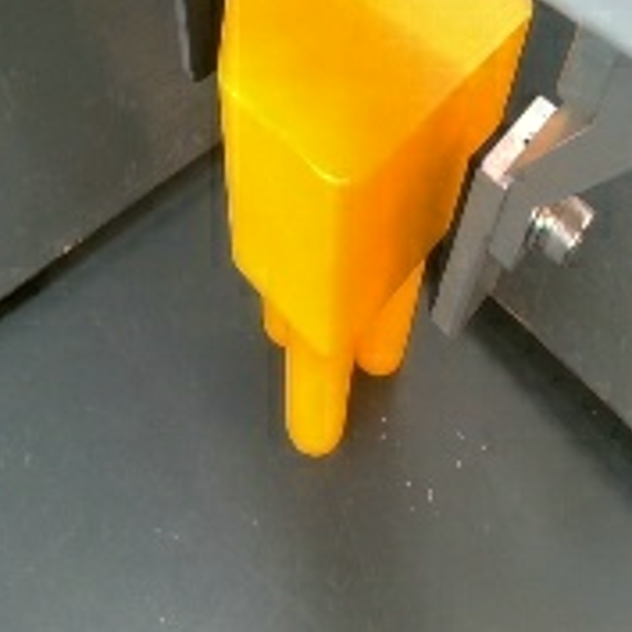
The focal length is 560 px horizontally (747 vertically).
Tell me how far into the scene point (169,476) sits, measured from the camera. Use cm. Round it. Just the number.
17
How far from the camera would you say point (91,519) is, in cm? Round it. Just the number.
17
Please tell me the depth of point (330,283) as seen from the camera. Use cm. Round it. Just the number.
11
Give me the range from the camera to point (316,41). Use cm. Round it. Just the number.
11
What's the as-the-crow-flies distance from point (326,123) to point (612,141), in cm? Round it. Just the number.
5
